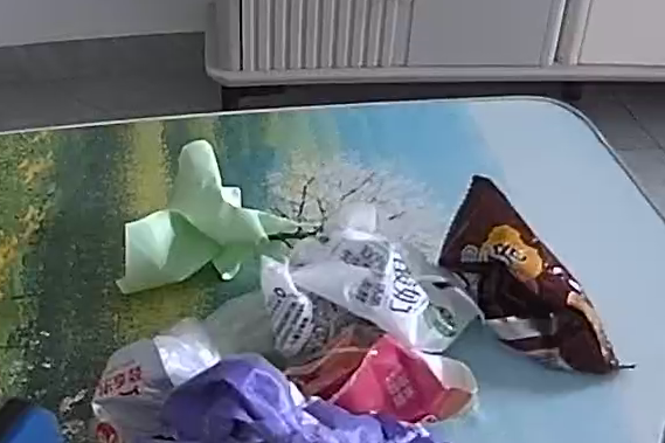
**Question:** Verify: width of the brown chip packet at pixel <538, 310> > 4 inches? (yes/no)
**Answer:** No

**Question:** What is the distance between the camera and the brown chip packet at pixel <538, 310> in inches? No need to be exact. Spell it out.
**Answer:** Twelve inches

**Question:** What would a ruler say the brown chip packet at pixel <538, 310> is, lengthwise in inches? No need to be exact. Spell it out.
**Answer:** Four inches

